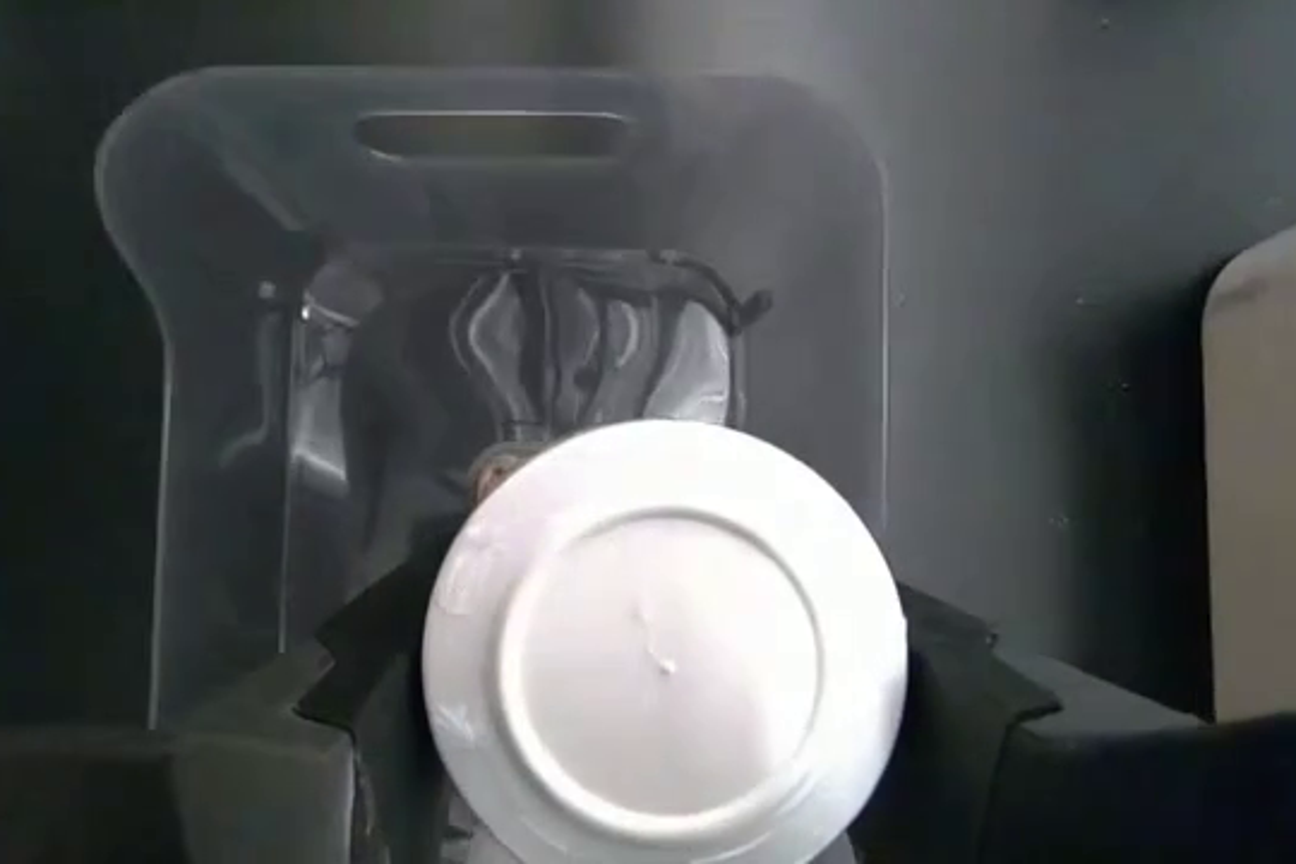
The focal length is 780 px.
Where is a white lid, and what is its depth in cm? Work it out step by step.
Position in the image: (666, 649)
Edges: (425, 643), (903, 639)
Size in pixels = sqrt((903 - 425)^2 + (643 - 639)^2) = 478 px
True size ≈ 4.5 cm
Depth = focal length * true size / size in pixels = 780 * 4.5 / 478 = 7.3 cm
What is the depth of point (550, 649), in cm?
7.2
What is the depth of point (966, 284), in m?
0.215
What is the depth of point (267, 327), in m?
0.201
